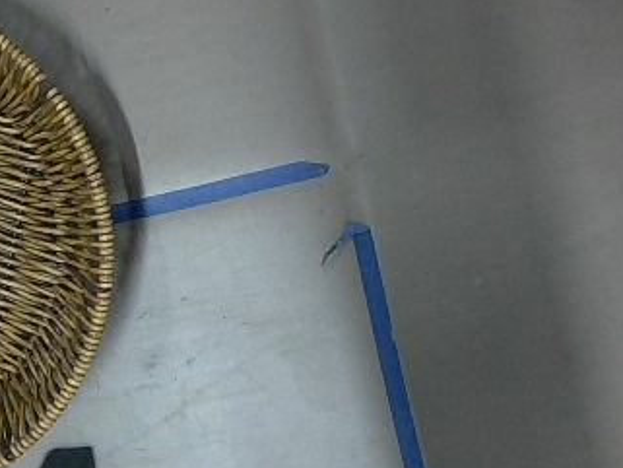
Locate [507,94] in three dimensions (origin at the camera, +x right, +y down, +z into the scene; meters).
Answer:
(0.096, -0.068, 0.441)

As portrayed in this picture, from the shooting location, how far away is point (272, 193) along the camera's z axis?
0.452m

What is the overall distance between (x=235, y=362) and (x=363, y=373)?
0.065 meters

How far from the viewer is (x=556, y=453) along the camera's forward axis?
472mm

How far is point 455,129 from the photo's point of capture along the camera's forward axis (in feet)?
1.459

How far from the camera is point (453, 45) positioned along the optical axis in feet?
1.436

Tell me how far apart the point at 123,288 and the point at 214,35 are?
0.445 ft

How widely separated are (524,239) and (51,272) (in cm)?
23.6

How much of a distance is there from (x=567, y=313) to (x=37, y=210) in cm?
26.9

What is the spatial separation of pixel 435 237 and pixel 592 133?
0.092m

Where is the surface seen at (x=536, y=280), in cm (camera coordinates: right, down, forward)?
(11.2, 2.3, 45.7)

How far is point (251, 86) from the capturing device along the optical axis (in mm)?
443

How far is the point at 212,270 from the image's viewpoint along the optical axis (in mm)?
460

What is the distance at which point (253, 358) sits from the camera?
18.37 inches

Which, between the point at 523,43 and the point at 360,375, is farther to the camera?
the point at 360,375

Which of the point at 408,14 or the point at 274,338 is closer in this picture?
the point at 408,14

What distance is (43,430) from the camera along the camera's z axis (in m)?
0.432

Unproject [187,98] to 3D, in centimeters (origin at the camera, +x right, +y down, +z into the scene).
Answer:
(-6.2, -6.7, 44.5)

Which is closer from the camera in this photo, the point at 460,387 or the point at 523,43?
the point at 523,43

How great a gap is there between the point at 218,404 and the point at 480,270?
0.150m

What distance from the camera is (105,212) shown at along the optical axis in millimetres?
412
